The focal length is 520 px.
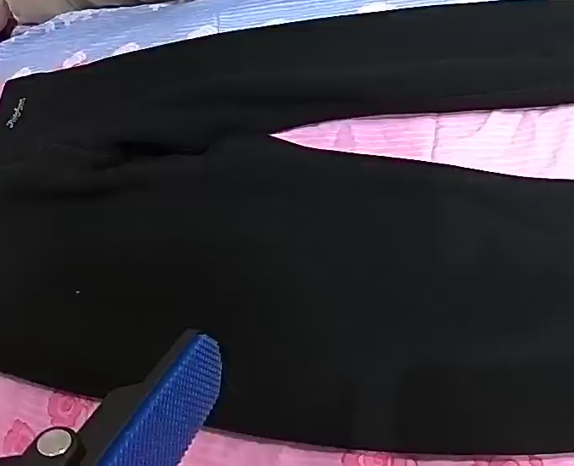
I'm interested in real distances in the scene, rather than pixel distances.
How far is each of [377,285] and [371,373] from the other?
0.049 meters

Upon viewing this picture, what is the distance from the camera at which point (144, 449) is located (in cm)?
8.6

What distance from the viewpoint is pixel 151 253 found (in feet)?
1.086

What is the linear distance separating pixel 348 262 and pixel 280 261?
40mm

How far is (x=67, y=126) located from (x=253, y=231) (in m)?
0.260

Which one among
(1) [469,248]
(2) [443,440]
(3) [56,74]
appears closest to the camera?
(2) [443,440]

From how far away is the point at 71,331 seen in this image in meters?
0.311

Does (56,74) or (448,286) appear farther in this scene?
(56,74)

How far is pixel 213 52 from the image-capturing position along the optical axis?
469 mm

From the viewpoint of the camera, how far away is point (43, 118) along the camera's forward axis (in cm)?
50.9

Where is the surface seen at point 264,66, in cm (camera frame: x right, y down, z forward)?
(-2.3, -13.8, 42.5)

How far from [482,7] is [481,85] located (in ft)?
0.378

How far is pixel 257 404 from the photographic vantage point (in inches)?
9.67

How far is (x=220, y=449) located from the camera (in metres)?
0.238

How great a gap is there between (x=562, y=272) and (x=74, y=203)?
1.136 feet

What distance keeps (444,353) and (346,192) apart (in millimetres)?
120

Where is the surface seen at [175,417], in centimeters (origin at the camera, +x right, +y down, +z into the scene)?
(-2.4, 3.7, 10.0)

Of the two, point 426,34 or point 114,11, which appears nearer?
point 426,34

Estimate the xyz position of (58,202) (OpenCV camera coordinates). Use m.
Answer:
(-0.189, -0.021, 0.400)

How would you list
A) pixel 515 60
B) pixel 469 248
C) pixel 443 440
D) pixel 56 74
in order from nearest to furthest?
pixel 443 440
pixel 469 248
pixel 515 60
pixel 56 74

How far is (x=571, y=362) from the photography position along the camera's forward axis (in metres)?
0.208

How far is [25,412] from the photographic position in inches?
11.21

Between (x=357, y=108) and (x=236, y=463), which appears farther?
(x=357, y=108)
